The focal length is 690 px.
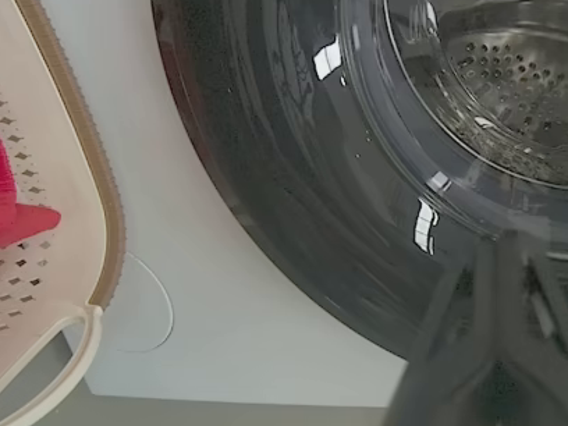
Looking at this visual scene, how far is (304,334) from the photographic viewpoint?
53.5 cm

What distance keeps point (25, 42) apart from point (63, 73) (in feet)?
0.086

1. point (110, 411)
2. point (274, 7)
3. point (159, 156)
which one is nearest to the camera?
point (274, 7)

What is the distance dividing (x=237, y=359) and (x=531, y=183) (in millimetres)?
274

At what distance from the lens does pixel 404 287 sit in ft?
1.431

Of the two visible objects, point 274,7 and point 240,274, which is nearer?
point 274,7

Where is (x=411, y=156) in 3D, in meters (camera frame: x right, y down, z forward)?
(0.079, -0.035, 0.443)

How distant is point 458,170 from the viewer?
0.435m

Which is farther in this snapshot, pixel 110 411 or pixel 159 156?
pixel 110 411

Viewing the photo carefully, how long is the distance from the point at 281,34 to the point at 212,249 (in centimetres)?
18.9

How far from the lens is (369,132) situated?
43.0 centimetres

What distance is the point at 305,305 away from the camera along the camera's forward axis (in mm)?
520

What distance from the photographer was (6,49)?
46.7cm

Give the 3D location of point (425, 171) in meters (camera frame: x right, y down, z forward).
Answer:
(0.089, -0.025, 0.444)

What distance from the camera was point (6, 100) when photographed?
0.488 metres

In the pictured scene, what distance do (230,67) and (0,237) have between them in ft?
0.460

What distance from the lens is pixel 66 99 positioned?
48.2cm

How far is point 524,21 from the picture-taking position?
37.3 cm

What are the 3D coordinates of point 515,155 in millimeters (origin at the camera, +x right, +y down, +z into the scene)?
(141, -34, 413)

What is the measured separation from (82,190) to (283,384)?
206mm

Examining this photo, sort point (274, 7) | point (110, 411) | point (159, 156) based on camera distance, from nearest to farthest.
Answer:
1. point (274, 7)
2. point (159, 156)
3. point (110, 411)

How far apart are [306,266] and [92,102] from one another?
0.588ft
